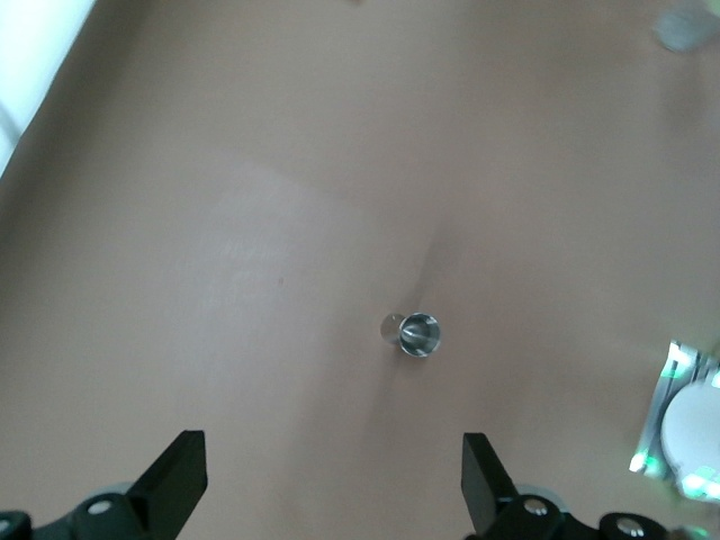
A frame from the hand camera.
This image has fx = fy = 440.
farthest of pixel column 542, row 44 and pixel column 113, row 302: pixel column 542, row 44
farthest of pixel column 576, row 219 and pixel column 261, row 385: pixel column 576, row 219
farthest of pixel column 227, row 97 and pixel column 135, row 512: pixel column 227, row 97
viewer distance to pixel column 605, row 273 (inches): 25.2
